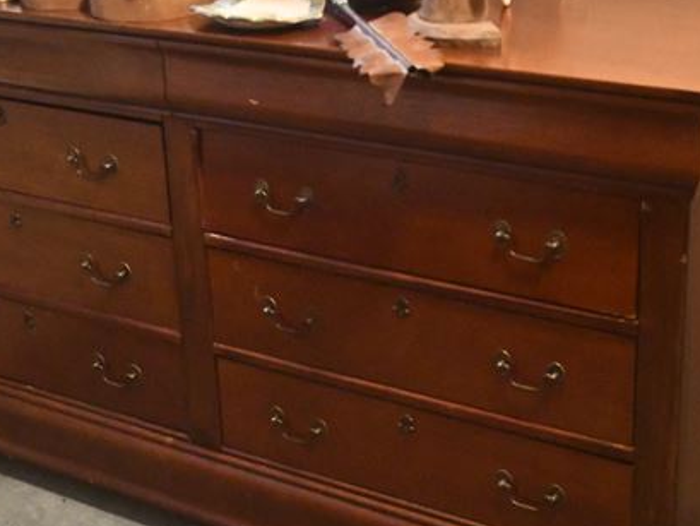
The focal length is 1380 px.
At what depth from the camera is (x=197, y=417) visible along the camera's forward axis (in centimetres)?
228

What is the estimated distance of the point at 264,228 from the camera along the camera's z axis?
2.08 m

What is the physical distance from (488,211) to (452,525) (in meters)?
0.50

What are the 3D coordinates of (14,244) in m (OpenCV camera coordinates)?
(-0.59, -0.03, 2.41)

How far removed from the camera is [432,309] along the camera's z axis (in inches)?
76.9

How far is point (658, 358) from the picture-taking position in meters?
1.78

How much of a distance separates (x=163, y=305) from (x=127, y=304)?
0.08m

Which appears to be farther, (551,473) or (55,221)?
(55,221)

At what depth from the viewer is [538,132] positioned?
1.75 metres

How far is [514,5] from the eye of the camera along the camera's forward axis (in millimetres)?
2077

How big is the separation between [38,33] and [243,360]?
24.0 inches

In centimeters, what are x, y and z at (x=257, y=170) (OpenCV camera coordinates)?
(-14, -14, 206)

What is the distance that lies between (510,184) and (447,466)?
456 mm

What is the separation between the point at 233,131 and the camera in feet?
6.76

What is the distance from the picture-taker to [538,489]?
1.95 meters

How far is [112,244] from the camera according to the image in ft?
7.47

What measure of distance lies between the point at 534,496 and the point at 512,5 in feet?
2.37

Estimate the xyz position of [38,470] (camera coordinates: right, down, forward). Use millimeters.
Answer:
(-589, 391, 2601)

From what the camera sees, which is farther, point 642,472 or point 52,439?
point 52,439

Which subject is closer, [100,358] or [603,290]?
[603,290]

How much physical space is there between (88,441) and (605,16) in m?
1.14
